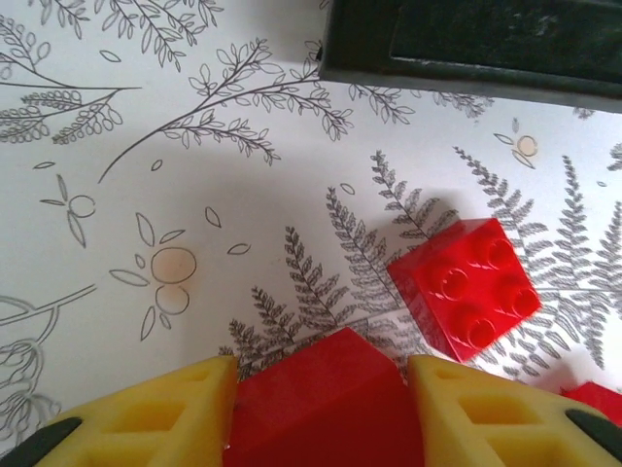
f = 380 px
Estimate depth: point (x=146, y=93).
=> Maybe 4 inches.
Can you tell how far the black plastic bin at (x=466, y=53) is from the camera?
=> It's 4 inches away.
Estimate how far from the lens point (x=415, y=55) is.
=> Looks like 4 inches.
Please tell me whether point (x=332, y=425) or point (x=292, y=273) is farther from the camera.
=> Point (x=292, y=273) is more distant.
Quick check: how far is the black plastic bin at (x=466, y=53) from point (x=332, y=425)?
=> About 4 inches, straight-line.
Find the depth of point (x=59, y=265).
=> It's 4 inches away.
Estimate the camera's range to point (x=72, y=273).
=> The depth is 4 inches.
